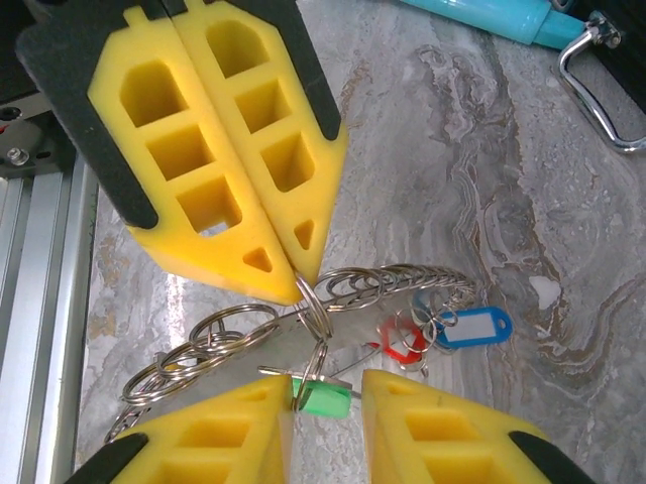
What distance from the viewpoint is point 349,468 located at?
212mm

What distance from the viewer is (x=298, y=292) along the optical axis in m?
0.088

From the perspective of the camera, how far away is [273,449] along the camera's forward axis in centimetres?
6.6

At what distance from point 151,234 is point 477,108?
0.976ft

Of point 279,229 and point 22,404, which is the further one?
point 22,404

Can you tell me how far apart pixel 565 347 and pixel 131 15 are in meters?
0.262

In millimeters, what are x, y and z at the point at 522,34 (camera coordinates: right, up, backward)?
(162, 170, -319)

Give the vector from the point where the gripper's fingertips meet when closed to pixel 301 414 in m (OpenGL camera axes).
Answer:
(-0.014, -0.063, -0.130)

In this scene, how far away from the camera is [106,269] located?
26.6cm

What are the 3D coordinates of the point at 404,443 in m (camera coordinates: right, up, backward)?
(0.012, -0.031, -0.061)

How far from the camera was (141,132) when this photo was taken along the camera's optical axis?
0.074m

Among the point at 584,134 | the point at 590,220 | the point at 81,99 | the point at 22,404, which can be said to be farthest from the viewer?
the point at 584,134

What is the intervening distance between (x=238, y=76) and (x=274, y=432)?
0.069 metres

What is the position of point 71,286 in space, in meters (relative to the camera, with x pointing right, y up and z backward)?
(-0.170, -0.030, -0.263)

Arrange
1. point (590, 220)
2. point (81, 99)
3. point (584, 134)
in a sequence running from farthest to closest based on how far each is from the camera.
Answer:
point (584, 134), point (590, 220), point (81, 99)

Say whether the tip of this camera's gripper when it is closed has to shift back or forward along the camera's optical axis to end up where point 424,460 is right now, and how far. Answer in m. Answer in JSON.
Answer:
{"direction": "back", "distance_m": 0.036}

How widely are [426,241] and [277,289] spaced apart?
0.195 meters

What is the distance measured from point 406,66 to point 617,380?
270 millimetres

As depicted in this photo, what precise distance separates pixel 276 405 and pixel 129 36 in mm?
74

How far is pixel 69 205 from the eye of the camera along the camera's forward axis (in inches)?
11.40

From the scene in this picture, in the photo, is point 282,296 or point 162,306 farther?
point 162,306

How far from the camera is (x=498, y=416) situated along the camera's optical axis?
0.068 m

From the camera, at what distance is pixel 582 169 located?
281mm

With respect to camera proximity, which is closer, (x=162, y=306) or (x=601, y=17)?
(x=162, y=306)

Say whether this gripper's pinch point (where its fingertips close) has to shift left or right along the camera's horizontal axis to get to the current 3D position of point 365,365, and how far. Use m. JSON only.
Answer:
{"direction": "right", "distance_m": 0.024}

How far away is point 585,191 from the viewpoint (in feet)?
0.901

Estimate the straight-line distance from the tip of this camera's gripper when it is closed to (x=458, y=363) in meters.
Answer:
0.163
